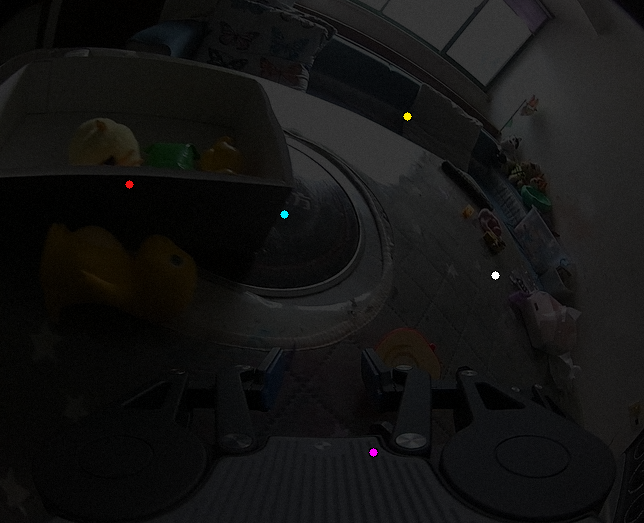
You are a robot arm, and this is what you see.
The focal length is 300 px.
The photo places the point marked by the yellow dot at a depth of 1739 mm.
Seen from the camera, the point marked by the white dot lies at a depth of 437 mm.
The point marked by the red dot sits 129 mm from the camera.
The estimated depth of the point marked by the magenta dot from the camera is 58 mm.
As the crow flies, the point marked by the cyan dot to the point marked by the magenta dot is 246 mm.
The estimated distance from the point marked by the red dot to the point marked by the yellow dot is 2042 mm.
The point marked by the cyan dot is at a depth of 276 mm.
